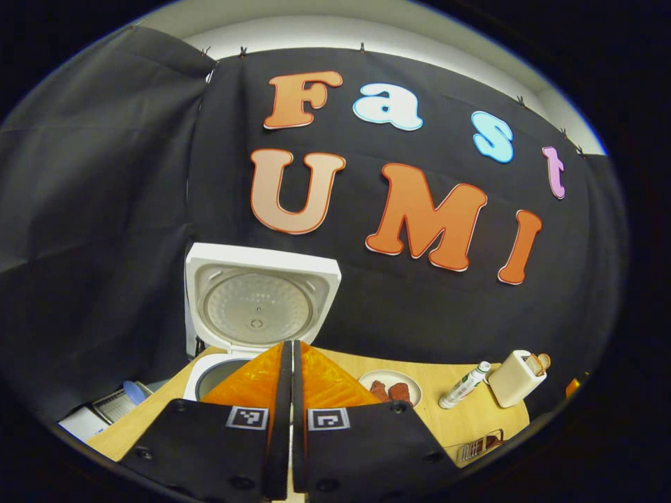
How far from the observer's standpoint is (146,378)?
0.594 meters

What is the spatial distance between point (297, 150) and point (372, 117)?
28.6 cm

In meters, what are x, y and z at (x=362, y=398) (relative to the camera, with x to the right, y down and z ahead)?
(0.015, 0.069, 0.075)

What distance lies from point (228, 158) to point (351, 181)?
492 mm

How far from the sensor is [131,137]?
380 mm

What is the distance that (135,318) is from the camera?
0.538 metres

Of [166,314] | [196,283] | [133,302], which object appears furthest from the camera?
[166,314]

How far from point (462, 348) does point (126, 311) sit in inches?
49.47

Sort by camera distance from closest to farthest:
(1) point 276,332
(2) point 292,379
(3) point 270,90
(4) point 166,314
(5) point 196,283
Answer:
1. (2) point 292,379
2. (5) point 196,283
3. (1) point 276,332
4. (3) point 270,90
5. (4) point 166,314

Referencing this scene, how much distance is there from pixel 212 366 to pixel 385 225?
61.2 centimetres

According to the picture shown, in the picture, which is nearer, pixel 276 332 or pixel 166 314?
pixel 276 332

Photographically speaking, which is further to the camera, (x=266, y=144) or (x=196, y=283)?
(x=266, y=144)

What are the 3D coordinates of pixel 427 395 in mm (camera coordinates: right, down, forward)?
(310, 484, 507)

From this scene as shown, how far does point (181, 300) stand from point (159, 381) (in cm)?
56.6

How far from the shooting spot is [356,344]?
76.2cm

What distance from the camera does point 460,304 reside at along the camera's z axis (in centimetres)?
66.4

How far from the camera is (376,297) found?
0.715m

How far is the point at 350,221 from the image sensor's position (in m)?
0.683

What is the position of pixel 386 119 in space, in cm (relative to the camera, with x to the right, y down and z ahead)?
(18.9, -47.9, 59.2)

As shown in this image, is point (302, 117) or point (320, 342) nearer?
point (302, 117)

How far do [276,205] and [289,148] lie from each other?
0.233 m

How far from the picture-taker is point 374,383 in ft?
1.768

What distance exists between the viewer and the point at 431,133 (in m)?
0.578
